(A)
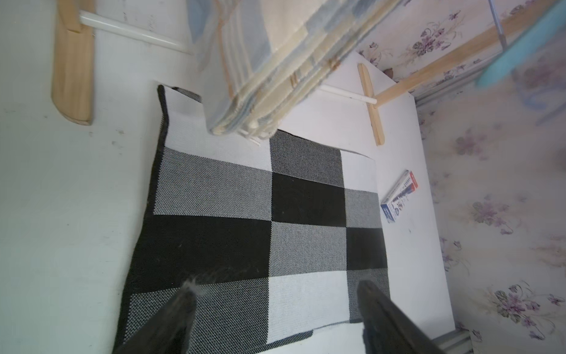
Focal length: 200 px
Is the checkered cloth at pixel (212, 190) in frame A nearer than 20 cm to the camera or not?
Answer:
no
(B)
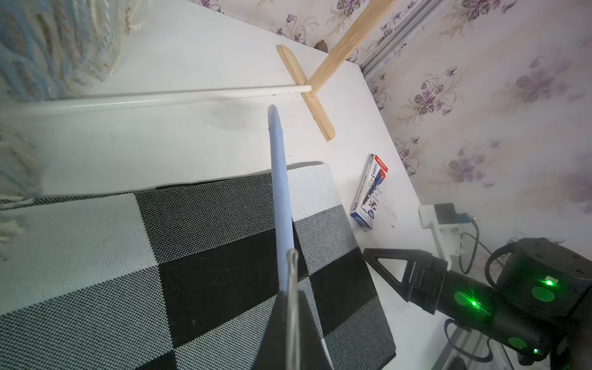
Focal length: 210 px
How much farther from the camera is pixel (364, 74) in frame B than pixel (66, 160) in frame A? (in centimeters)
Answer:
53 cm
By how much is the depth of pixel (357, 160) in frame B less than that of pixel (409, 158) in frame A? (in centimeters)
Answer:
16 cm
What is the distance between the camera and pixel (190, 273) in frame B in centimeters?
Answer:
21 cm
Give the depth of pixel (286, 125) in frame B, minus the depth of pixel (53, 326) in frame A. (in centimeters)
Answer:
21 cm
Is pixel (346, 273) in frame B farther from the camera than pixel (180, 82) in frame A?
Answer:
yes
